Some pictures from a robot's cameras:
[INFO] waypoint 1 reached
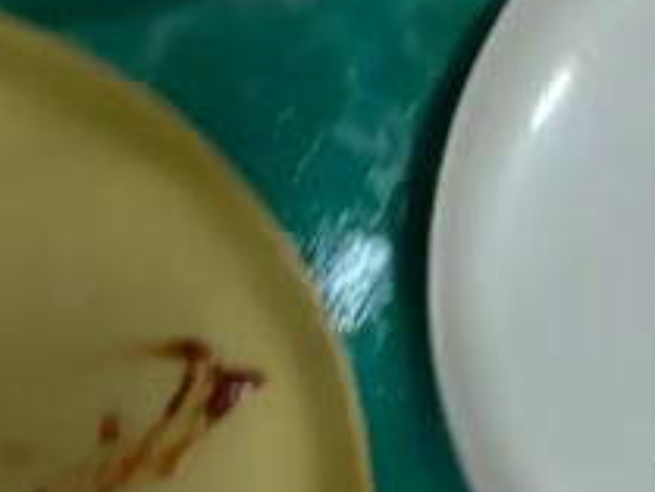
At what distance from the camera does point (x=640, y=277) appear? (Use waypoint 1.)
Around 21 cm
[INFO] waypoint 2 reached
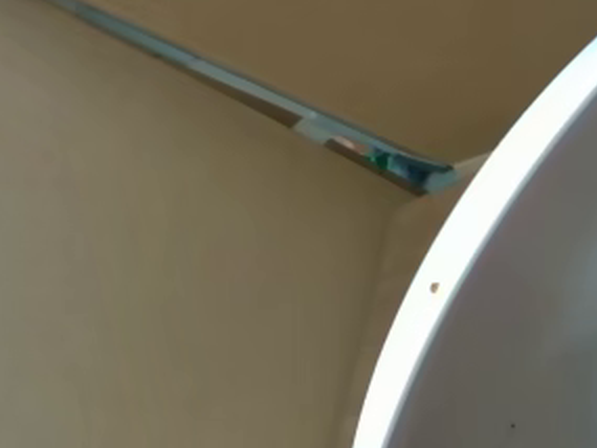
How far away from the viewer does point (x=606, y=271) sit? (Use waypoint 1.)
Around 20 cm
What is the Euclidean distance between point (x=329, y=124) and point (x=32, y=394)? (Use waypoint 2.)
Around 47 cm
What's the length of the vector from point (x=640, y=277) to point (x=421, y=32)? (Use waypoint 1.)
Around 7 cm
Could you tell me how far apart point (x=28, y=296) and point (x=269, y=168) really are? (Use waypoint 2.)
Around 33 cm
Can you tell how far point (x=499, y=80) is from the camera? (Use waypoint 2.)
Around 66 cm
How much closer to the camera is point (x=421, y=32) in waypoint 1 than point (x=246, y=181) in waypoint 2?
65 cm
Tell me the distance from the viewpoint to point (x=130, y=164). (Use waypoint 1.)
Around 19 cm
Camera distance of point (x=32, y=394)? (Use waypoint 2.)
Around 68 cm
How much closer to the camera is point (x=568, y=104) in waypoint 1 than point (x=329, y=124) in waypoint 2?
69 cm
